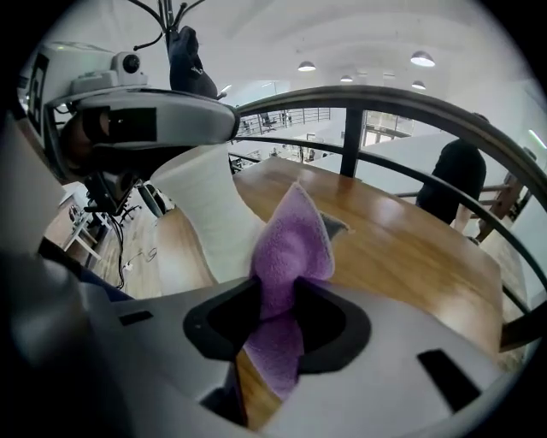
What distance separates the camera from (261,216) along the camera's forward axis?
32.2cm

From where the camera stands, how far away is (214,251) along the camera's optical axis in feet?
0.36

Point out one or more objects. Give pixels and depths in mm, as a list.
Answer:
- flower pot (208, 218): 90 mm
- cloth (289, 245): 101 mm

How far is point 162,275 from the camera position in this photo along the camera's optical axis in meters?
0.23

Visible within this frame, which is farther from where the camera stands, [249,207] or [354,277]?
[249,207]

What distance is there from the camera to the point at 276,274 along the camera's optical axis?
9.5 cm

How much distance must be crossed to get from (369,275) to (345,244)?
0.235 feet

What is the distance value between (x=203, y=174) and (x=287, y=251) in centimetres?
8.1

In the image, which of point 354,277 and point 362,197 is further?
point 362,197

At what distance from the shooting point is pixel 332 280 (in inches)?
7.39

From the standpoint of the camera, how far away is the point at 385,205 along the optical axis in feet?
0.92

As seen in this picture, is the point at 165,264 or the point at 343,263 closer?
the point at 343,263

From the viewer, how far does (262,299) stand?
94mm

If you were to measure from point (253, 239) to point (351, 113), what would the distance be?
49.5cm

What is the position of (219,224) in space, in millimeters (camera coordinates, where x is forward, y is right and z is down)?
(95, -45, 7)

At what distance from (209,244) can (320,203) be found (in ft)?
0.94

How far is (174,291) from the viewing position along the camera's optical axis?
0.20 metres

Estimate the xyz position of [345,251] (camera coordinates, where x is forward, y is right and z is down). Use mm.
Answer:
(219, 127, 66)
